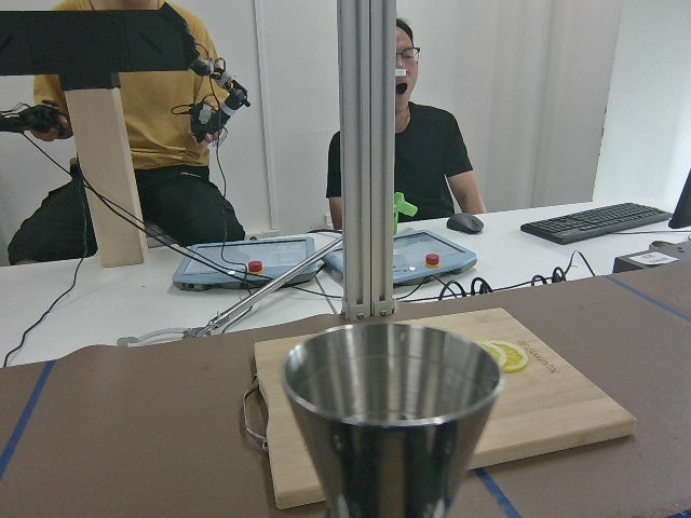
**the depth at point (532, 309)? (Unit: mm)**
700

**Could you check which is nearer to the camera, point (542, 364) or point (257, 200)?**
point (542, 364)

**which is nearer, point (73, 297) or point (258, 19)**
point (73, 297)

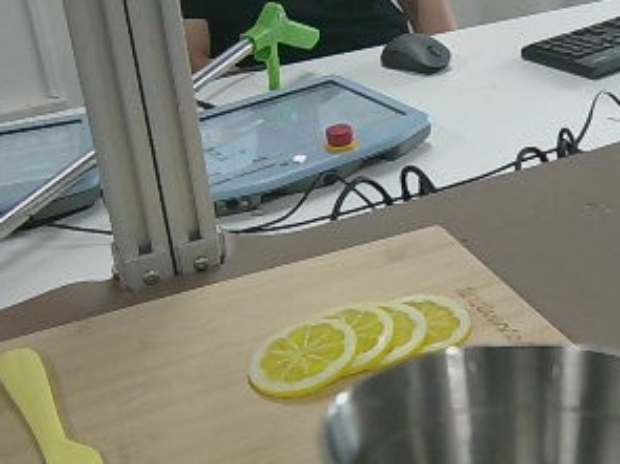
**the depth at point (62, 299)? (Unit: mm)**
641

**Could you check which is nearer to the camera, point (97, 334) or point (431, 206)?**
point (97, 334)

**which is nearer, point (604, 418) or point (461, 135)**
point (604, 418)

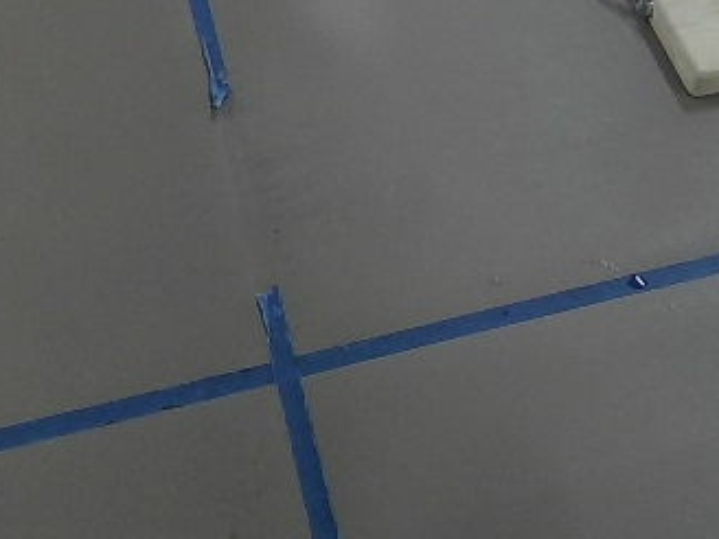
**the depth at point (310, 476)? (Unit: mm)**
399

